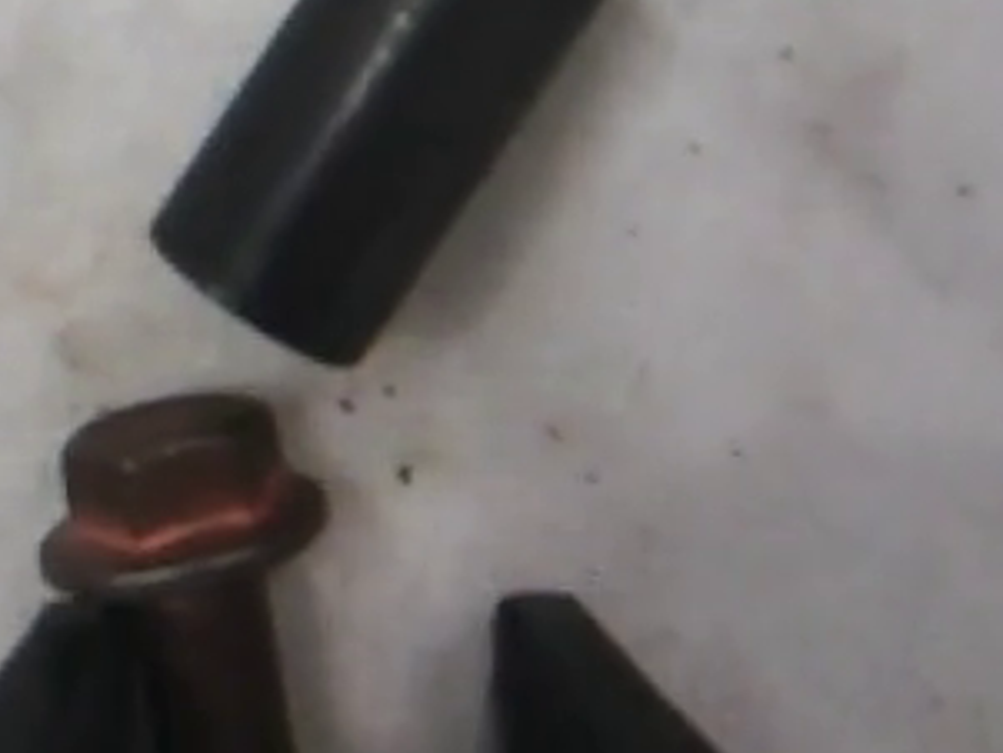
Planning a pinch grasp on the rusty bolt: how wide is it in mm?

17mm.

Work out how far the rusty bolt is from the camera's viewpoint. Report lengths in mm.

108mm.

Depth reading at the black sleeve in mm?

105mm.

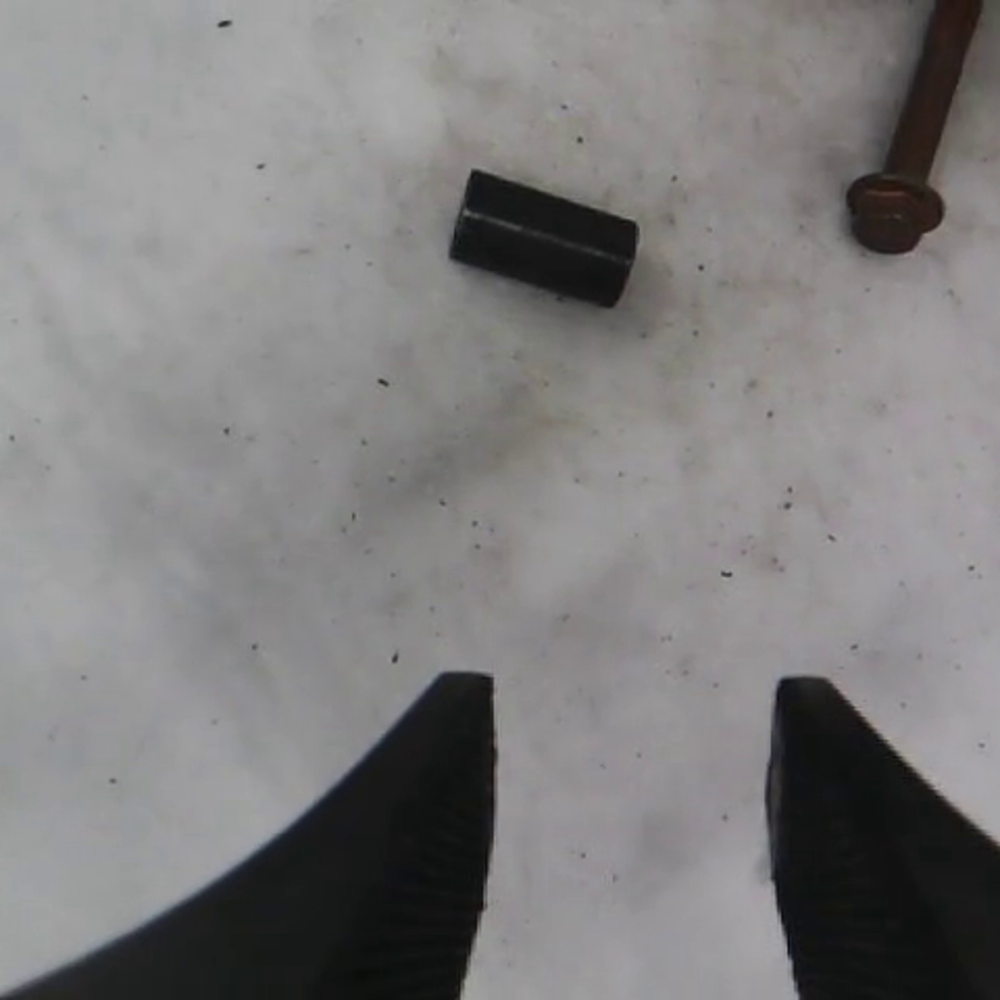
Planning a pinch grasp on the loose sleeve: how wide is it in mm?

17mm.

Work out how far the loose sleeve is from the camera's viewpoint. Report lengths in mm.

192mm.

